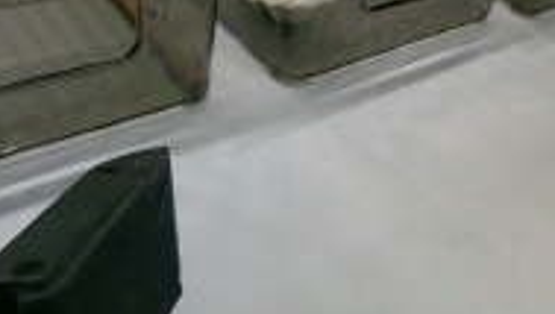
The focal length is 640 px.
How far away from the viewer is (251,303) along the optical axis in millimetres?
205

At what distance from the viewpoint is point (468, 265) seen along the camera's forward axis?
0.227 metres

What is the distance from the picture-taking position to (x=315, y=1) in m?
0.256

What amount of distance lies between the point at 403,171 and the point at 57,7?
165mm

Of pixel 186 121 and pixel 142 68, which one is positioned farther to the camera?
pixel 186 121

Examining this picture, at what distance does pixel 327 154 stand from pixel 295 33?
5.3 centimetres

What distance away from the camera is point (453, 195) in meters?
0.251

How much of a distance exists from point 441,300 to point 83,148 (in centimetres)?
13.9

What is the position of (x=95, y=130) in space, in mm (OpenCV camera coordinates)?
(-67, -10, 248)

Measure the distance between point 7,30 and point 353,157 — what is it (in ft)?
0.490

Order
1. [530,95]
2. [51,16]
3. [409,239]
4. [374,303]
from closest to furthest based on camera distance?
[374,303] < [409,239] < [51,16] < [530,95]

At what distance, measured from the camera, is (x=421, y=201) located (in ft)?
0.811

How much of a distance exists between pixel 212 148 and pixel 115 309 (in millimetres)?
171

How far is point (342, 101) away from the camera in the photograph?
28.3 cm

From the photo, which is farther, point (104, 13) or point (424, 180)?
point (104, 13)

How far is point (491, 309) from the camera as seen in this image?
0.703 feet

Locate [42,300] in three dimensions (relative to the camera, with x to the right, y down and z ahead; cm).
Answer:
(-2.3, 1.4, 6.7)

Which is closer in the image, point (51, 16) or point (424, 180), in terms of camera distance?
point (424, 180)

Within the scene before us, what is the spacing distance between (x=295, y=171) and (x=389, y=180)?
0.038m

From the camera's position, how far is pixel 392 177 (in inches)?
9.99

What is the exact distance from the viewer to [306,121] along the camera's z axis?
0.270 m

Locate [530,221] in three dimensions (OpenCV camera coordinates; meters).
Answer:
(0.102, 0.026, 0.247)

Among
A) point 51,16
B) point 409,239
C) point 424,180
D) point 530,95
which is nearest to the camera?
point 409,239
